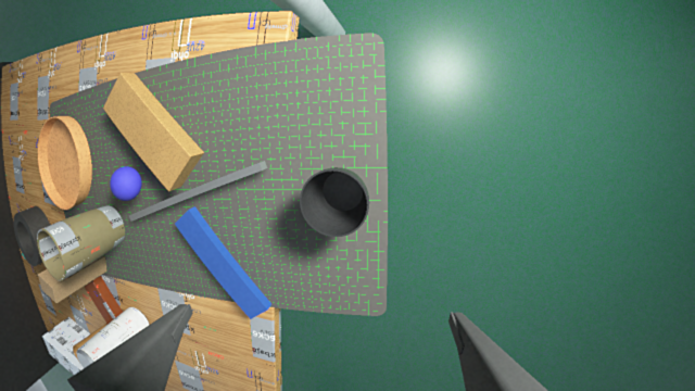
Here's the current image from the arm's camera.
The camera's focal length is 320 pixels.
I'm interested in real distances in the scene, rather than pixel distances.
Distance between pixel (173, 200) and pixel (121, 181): 0.072 meters
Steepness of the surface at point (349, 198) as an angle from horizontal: 0 deg
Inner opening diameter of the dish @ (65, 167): 0.144 meters
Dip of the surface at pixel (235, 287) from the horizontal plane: 0 deg
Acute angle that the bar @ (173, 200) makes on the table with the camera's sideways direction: 19 deg
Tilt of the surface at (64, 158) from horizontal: 0 deg
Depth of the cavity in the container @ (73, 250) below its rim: 0.117 meters
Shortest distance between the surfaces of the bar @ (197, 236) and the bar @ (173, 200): 0.012 meters
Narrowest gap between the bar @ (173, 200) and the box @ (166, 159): 0.007 meters
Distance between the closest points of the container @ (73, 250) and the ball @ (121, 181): 0.049 meters
